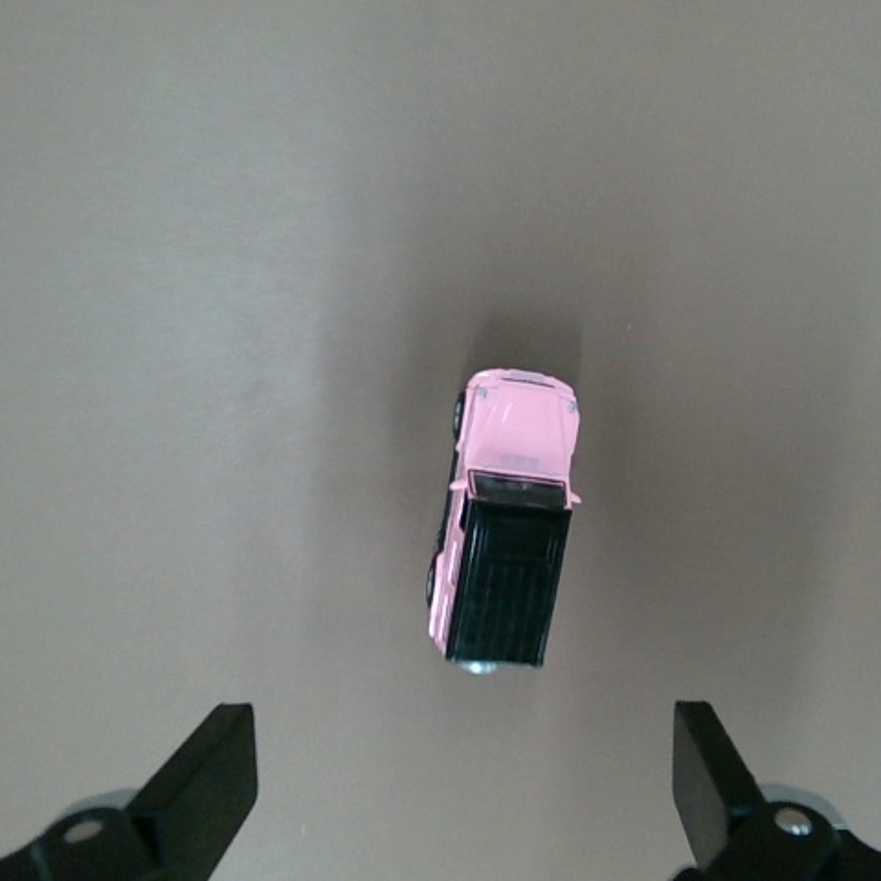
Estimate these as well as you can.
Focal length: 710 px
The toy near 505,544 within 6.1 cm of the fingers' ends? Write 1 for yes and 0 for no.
0
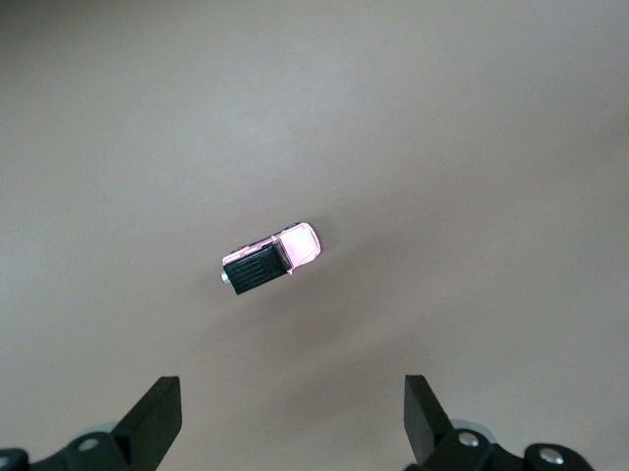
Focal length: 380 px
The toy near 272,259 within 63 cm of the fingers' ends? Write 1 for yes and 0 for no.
1
